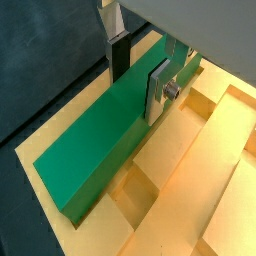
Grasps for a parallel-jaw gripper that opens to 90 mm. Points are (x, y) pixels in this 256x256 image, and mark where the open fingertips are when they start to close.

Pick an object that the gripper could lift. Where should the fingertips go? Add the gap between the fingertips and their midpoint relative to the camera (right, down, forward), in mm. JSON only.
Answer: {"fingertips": [[146, 128], [191, 171]], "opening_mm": 56, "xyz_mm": [44, 15, 162]}

